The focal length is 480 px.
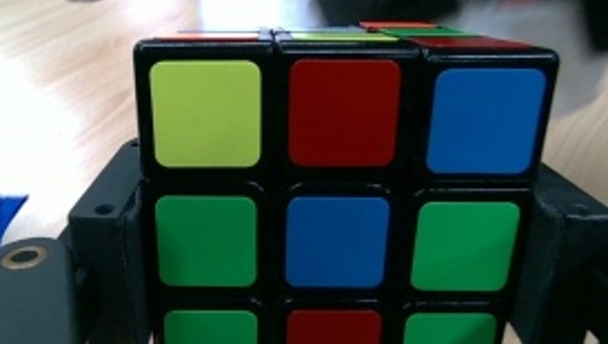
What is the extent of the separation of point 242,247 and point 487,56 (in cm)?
4.7

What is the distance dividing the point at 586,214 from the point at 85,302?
0.074m

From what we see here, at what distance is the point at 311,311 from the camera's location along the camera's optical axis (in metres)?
0.081

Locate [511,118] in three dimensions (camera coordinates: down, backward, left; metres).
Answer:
(-0.008, -0.074, -0.031)

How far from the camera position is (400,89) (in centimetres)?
7.1

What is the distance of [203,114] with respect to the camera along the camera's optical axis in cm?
7.1

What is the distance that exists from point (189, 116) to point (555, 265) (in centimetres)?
5.9

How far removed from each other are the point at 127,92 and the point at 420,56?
268mm

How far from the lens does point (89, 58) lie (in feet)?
1.091

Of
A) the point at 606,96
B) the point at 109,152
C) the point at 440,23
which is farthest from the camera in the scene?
the point at 606,96

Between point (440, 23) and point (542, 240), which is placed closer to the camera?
point (542, 240)

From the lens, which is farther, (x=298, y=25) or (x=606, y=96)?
(x=606, y=96)

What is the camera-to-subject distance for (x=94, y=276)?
0.230 feet

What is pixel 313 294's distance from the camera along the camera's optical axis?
81mm

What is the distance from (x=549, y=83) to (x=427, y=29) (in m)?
0.027

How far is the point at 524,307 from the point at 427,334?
1.6 cm

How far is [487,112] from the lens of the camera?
7.3cm

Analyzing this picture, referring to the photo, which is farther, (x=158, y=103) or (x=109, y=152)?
(x=109, y=152)

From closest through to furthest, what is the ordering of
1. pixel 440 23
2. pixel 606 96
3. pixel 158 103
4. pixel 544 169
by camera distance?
pixel 158 103 < pixel 544 169 < pixel 440 23 < pixel 606 96

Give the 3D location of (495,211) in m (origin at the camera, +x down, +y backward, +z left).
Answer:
(0.006, -0.078, -0.030)

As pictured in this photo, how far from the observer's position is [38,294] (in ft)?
0.195

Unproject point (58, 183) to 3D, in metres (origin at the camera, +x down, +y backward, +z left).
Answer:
(0.006, -0.242, 0.128)

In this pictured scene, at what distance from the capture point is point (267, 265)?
7.9 cm
